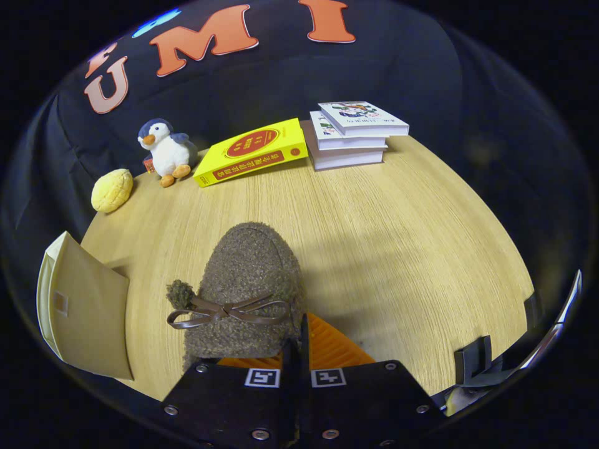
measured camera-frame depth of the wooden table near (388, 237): 28.1 cm
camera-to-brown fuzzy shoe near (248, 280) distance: 12.6 cm
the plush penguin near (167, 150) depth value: 44.6 cm
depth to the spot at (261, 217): 34.8 cm
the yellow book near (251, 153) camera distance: 40.6 cm
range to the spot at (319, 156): 39.9 cm
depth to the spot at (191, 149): 50.2 cm
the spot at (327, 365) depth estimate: 7.4 cm
